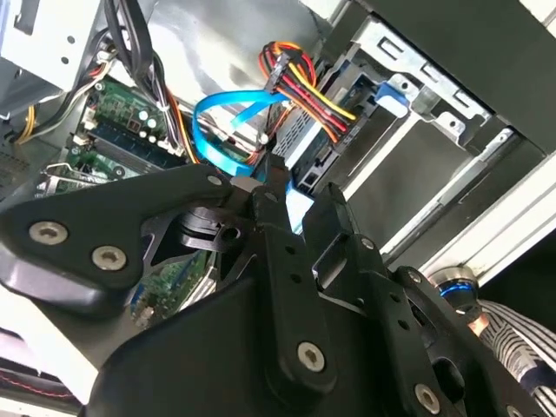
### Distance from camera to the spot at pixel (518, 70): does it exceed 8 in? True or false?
false

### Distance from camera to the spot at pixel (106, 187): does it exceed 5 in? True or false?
false

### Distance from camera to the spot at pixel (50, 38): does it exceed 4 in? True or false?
true

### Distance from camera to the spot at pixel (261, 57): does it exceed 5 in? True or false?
true

